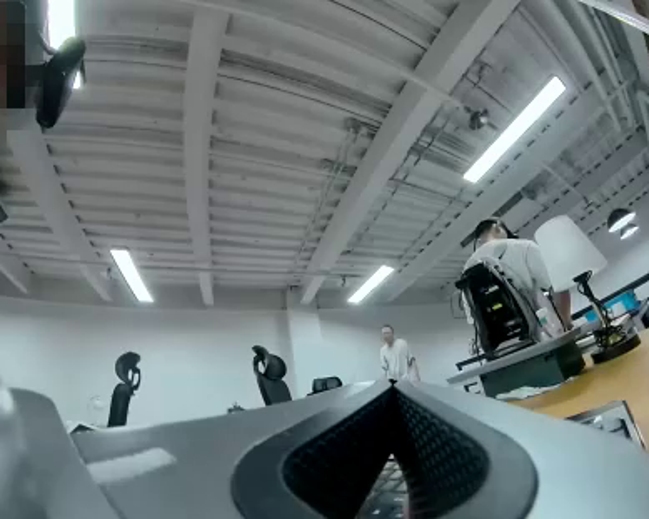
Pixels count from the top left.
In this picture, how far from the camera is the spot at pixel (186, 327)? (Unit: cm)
403.7
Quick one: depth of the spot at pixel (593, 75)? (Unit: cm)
111.7
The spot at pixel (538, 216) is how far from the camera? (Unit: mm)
3297
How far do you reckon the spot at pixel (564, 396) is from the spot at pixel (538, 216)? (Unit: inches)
177.9
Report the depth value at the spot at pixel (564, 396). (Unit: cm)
29.1
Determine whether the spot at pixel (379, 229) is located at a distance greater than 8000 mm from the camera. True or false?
false
